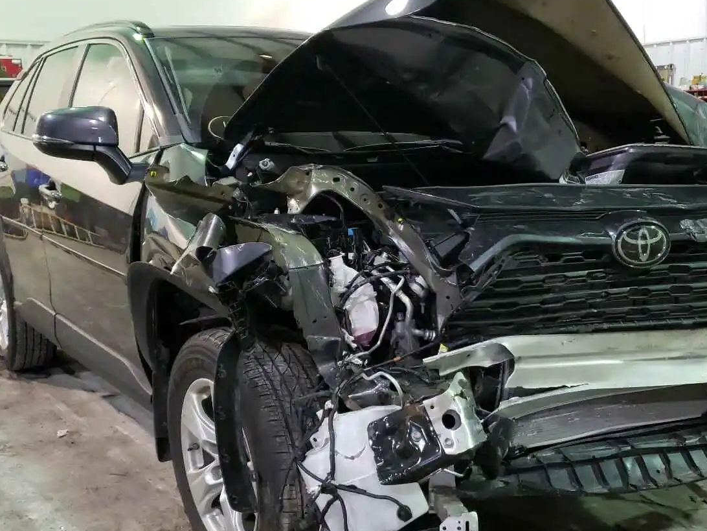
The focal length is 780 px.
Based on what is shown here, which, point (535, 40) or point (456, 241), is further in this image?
point (535, 40)

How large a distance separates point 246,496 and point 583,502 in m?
1.31

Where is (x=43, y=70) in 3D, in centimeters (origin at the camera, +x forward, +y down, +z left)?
(397, -95, 152)

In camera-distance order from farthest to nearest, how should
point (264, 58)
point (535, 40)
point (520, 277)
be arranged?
1. point (264, 58)
2. point (535, 40)
3. point (520, 277)

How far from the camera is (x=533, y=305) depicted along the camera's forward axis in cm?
183

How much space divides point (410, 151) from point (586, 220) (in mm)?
864

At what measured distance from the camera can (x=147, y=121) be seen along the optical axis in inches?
108

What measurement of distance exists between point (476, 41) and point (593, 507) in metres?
1.65

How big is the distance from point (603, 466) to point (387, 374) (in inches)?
26.4

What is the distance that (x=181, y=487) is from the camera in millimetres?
2422

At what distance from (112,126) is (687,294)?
5.60ft

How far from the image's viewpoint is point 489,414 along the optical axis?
5.84 ft

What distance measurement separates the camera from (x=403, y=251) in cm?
186

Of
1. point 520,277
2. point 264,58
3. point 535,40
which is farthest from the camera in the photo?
point 264,58

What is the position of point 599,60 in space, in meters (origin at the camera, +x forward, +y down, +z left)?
(2.54, -0.67, -0.81)

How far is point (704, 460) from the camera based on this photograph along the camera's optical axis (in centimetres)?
210

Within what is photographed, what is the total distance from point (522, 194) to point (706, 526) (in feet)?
4.52

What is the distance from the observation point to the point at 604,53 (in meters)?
2.51

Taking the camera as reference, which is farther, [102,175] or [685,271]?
[102,175]

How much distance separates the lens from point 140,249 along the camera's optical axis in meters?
2.54

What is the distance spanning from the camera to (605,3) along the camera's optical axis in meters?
2.31

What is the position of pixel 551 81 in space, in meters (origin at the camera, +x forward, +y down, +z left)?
(2.65, -0.62, -0.68)

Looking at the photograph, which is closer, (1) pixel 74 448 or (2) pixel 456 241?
(2) pixel 456 241
